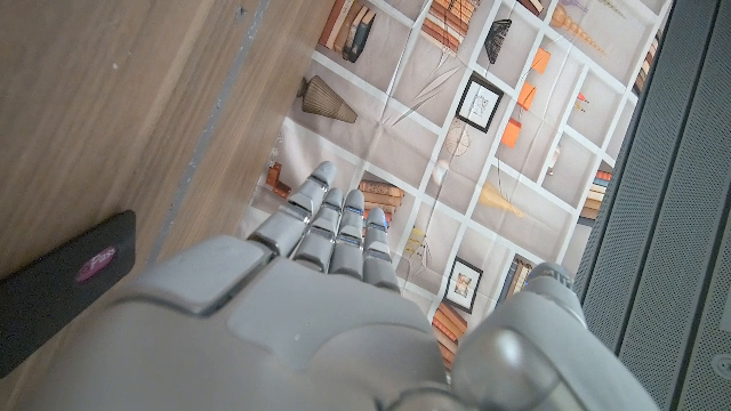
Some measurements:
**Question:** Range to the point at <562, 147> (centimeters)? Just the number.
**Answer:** 69.9

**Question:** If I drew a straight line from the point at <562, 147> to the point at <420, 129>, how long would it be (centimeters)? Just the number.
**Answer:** 41.6

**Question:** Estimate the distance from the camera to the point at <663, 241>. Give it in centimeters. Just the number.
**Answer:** 115.9

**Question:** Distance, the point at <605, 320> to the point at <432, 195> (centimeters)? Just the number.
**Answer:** 124.9

